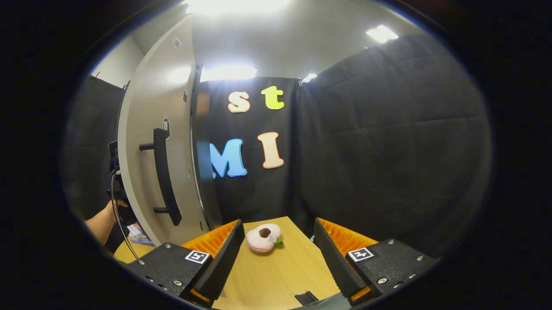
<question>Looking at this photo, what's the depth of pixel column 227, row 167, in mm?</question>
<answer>about 936 mm</answer>
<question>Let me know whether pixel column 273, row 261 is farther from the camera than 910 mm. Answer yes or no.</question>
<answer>no</answer>
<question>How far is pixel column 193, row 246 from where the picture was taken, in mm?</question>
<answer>about 76 mm</answer>
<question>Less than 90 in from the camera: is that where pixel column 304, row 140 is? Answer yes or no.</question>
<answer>yes</answer>
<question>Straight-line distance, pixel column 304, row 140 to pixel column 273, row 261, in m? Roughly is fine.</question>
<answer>about 0.87 m</answer>
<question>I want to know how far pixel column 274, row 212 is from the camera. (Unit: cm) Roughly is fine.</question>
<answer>about 97 cm</answer>
